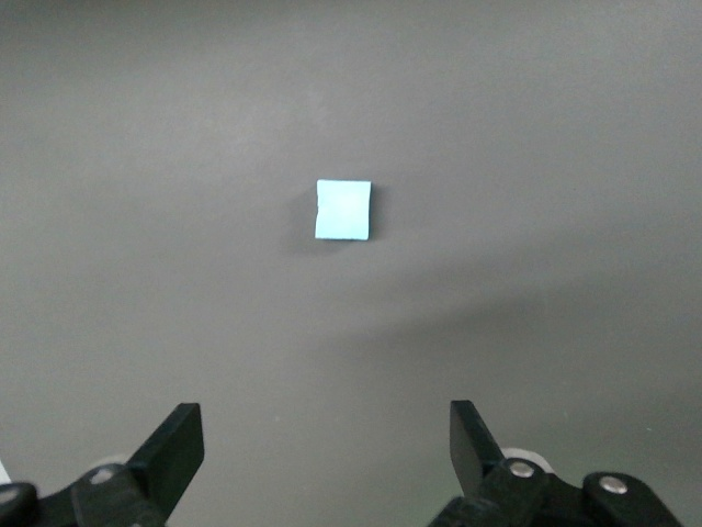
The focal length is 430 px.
please estimate depth for the blue block seen at (343,210)
Reply in plain English.
The distance from the camera to the blue block seen at (343,210) is 0.46 metres.
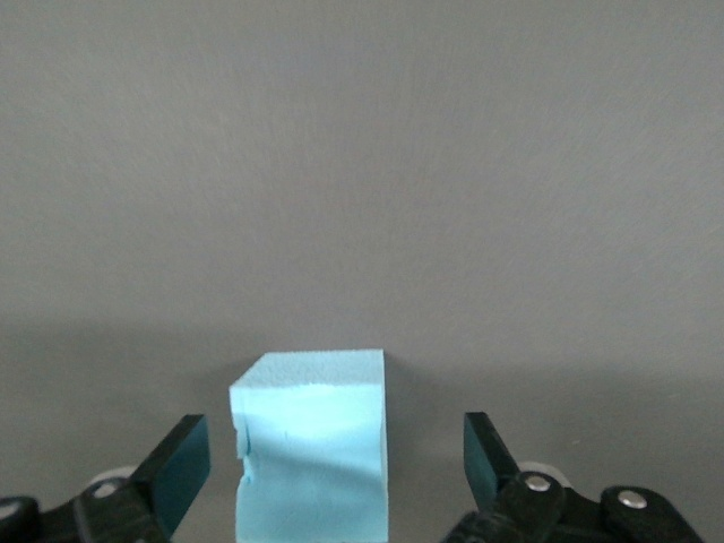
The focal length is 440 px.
please estimate depth for the blue block seen at (311,441)
Reply in plain English.
The distance from the camera to the blue block seen at (311,441) is 0.16 metres.
